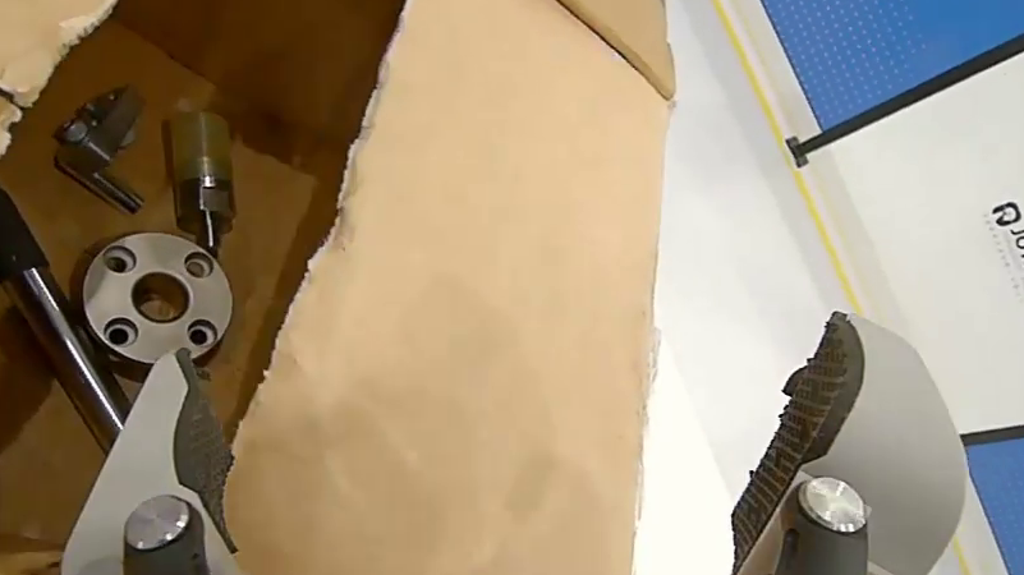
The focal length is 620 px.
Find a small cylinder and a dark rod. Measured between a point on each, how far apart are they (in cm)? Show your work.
Small cylinder: at (201, 157), depth ≈ 27.6 cm
Dark rod: at (36, 290), depth ≈ 21.3 cm
Gap across the image ≈ 6.7 cm
Depth gap = 27.6 - 21.3 = 6.3 cm
Distance = √(gap across the image² + depth gap²) = √(6.7² + 6.3²) = 9.2 cm
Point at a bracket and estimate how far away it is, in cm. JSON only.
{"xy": [97, 137], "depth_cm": 25.5}
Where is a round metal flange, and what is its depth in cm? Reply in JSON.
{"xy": [155, 295], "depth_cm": 25.8}
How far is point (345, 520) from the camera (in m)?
0.137
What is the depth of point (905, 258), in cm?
243.5
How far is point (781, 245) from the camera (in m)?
2.172
